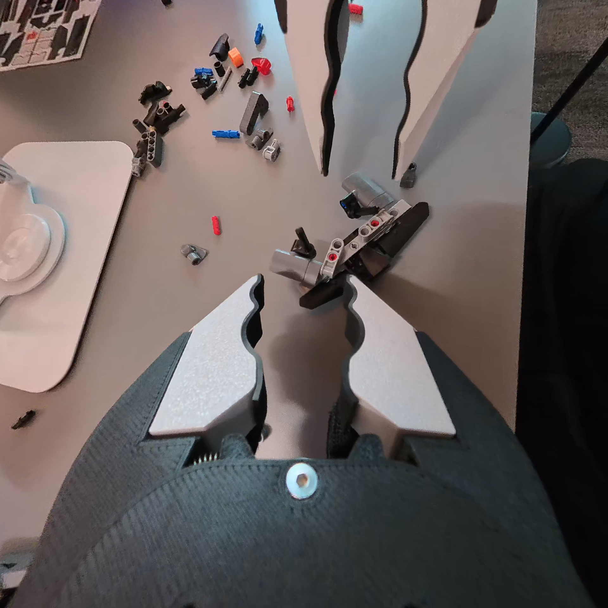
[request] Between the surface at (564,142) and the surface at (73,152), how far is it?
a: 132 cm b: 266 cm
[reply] a
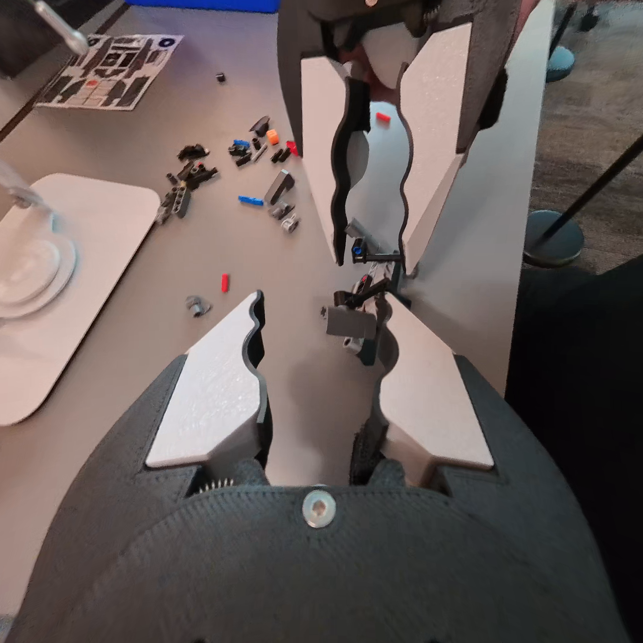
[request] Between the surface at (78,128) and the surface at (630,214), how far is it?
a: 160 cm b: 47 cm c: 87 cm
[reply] a
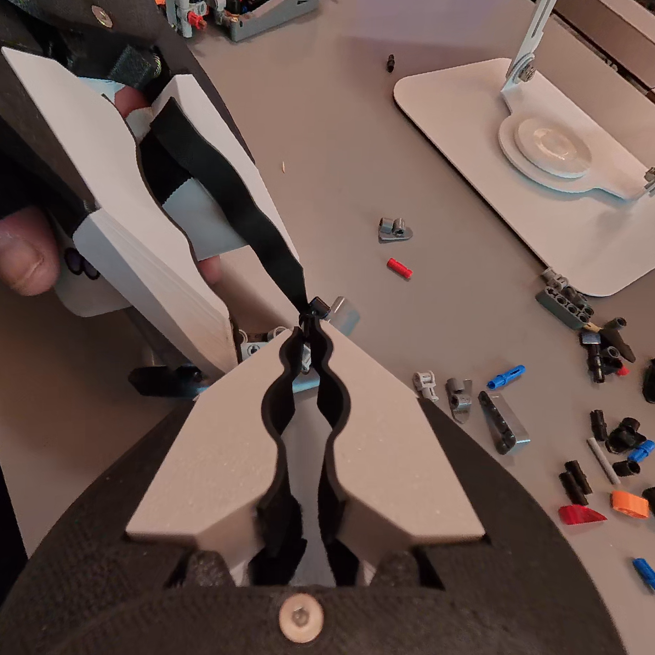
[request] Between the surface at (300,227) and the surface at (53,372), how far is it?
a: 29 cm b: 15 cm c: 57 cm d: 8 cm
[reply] b
